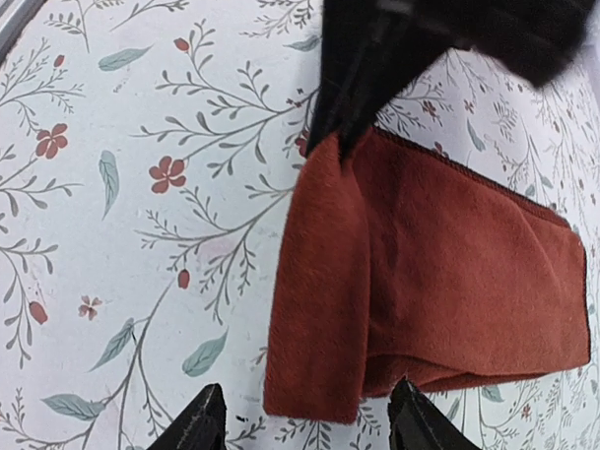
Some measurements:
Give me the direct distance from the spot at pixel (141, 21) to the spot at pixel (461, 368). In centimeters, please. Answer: Around 27.4 cm, point to point.
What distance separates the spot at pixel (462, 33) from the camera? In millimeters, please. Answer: 84 mm or so.
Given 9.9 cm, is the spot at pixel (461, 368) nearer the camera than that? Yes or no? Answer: no
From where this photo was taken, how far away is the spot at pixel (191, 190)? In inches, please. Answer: Close to 5.8 in.
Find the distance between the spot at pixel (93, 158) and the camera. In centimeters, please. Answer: It's about 13.3 cm away.
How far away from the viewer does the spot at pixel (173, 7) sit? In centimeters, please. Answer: Around 16.2 cm.
